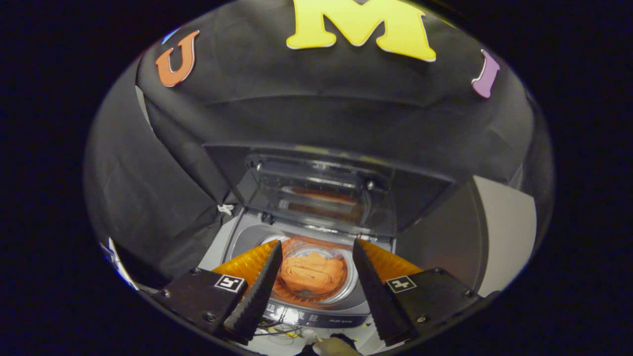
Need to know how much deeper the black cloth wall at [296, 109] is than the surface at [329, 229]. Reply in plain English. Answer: Around 0.122 m deeper.
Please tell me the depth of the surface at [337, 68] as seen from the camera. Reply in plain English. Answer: Somewhere near 0.298 m.
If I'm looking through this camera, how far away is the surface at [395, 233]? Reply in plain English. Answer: It's roughly 0.266 m from the lens.
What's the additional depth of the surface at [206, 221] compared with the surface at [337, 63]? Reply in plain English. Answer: by 0.665 m
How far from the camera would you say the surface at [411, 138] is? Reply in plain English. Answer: Somewhere near 0.475 m.
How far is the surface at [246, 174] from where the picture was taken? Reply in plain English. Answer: Somewhere near 0.236 m.
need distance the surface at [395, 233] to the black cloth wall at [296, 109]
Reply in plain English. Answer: Close to 0.458 m.
